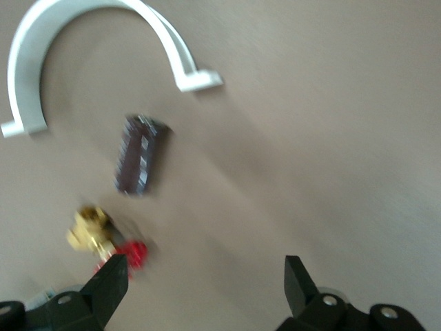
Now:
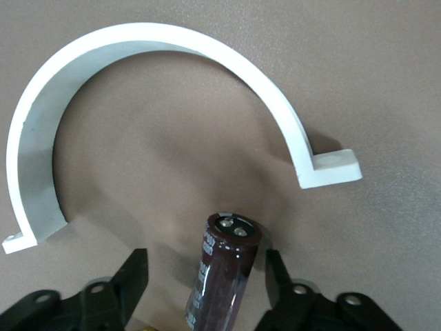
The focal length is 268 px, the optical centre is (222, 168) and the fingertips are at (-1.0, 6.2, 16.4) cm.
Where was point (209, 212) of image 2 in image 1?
[133, 114]
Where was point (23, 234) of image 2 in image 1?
[15, 121]
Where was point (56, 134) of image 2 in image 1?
[44, 57]
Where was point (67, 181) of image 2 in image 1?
[49, 93]
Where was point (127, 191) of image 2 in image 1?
[86, 102]
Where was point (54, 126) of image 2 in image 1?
[42, 49]
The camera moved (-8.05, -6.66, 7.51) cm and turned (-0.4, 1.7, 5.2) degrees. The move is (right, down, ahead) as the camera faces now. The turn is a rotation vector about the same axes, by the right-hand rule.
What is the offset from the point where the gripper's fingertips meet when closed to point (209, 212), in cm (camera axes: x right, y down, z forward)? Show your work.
Match in image 1: (133, 114)
Lens distortion: small
Corrected for the turn = (133, 114) rotated by (0.4, -1.7, -5.2) degrees = (119, 120)
Parallax in y = 120 − 212 = -92 px
Pixels from centre = 120 − 168 = -48 px
Depth = (focal length × move down − pixels from centre × move ahead) / parallax = (268 × (-6.66) − (-48) × 7.51) / (-92) = (-1784.88 − (-360.48)) / (-92) = -1424.4 / (-92) = 15.5 cm
Right of the camera = (x − centre x) × depth / focal length = (209 − 222) × 15.5 / 268 = -0.8 cm
Down from the camera = (y − centre y) × depth / focal length = (212 − 168) × 15.5 / 268 = 2.5 cm
From the fingertips = (right, down, depth) − fingertips = (-0.8, 2.5, 15.5) − (-1.0, 6.2, 16.4) = (0.2, -3.7, -0.9) cm
Between the fingers? no
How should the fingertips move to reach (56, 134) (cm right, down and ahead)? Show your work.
Match in image 1: (44, 57)
Lens distortion: small
Corrected for the turn = (44, 57) rotated by (0.4, -1.7, -5.2) degrees = (22, 70)
Parallax in y = 70 − 134 = -64 px
Pixels from centre = 70 − 168 = -98 px
Depth = (focal length × move down − pixels from centre × move ahead) / parallax = (268 × (-6.66) − (-98) × 7.51) / (-64) = (-1784.88 − (-735.98)) / (-64) = -1048.9 / (-64) = 16.4 cm
Right of the camera = (x − centre x) × depth / focal length = (56 − 222) × 16.4 / 268 = -10.2 cm
Down from the camera = (y − centre y) × depth / focal length = (134 − 168) × 16.4 / 268 = -2.1 cm
From the fingertips = (right, down, depth) − fingertips = (-10.2, -2.1, 16.4) − (-1.0, 6.2, 16.4) = (-9.2, -8.3, 0.0) cm
Between the fingers? no
